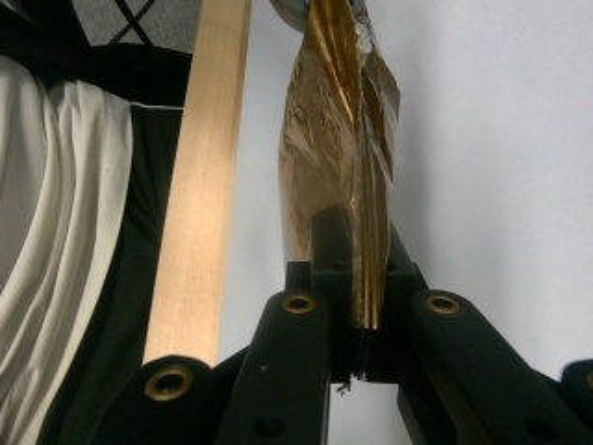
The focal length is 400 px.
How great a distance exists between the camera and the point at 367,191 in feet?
0.270

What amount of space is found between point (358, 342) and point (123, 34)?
4.615 feet

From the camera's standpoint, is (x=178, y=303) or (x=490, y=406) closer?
(x=490, y=406)

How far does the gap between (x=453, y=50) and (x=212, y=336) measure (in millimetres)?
311

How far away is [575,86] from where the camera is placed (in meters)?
0.335

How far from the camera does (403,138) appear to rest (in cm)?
32.5

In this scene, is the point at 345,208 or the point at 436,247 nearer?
the point at 345,208

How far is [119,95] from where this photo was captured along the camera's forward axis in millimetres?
418

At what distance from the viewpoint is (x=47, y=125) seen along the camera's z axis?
343 mm

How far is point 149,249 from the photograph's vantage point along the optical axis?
341 mm

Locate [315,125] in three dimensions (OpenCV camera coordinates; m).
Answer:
(0.005, -0.025, 0.104)

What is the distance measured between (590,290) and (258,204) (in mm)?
256

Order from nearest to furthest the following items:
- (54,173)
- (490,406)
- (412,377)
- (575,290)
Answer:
(490,406) → (412,377) → (575,290) → (54,173)

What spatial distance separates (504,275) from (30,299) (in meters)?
0.350

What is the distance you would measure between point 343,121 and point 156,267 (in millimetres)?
284

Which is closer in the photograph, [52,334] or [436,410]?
[436,410]

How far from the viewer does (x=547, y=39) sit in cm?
34.8

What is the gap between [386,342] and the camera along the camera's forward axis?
0.269 ft

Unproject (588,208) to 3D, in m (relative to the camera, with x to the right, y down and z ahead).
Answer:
(0.228, -0.011, 0.307)

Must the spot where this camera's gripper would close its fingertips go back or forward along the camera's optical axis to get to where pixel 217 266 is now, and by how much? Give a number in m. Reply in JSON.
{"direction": "forward", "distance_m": 0.204}

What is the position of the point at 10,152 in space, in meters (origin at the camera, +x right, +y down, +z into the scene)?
(-0.224, -0.054, 0.319)

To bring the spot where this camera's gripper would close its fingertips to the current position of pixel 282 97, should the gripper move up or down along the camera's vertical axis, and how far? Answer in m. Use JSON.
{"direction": "up", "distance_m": 0.110}

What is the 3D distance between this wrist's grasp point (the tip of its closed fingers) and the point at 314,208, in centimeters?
1.3

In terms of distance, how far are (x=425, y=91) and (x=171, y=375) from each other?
331mm

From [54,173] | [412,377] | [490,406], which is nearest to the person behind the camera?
[490,406]

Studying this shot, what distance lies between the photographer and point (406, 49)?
347mm

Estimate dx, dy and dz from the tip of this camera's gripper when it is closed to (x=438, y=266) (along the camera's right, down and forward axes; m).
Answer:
(0.094, 0.026, 0.185)
